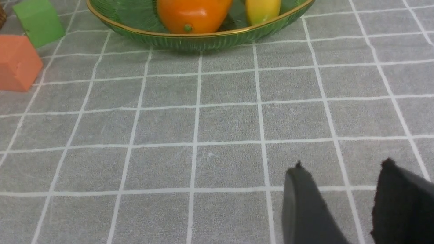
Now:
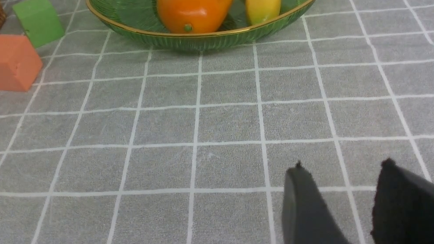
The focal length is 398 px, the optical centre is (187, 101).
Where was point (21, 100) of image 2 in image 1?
[21, 100]
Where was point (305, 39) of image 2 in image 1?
[305, 39]
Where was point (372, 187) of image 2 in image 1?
[372, 187]
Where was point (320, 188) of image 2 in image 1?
[320, 188]
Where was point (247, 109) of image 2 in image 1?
[247, 109]
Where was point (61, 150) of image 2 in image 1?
[62, 150]
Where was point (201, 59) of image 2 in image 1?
[201, 59]
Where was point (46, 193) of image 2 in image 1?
[47, 192]
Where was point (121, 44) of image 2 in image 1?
[121, 44]
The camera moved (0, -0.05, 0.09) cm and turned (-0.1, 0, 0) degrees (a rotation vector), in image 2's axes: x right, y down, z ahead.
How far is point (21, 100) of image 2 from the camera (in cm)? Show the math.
Same point in image 1: (21, 100)
Lens distortion: small
Corrected for the turn = (21, 100) rotated by (0.1, 0, 0) degrees = (21, 99)
Disparity in y = 99 - 100 = -1 px, too small to triangulate
Depth by eye ≈ 35.2 cm
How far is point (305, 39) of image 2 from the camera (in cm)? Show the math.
Same point in image 1: (305, 39)
Lens distortion: small
Corrected for the turn = (305, 39) rotated by (0.1, 0, 0) degrees = (305, 38)
Disparity in y = 38 - 39 = -1 px, too small to triangulate
Depth by eye ≈ 36.1 cm
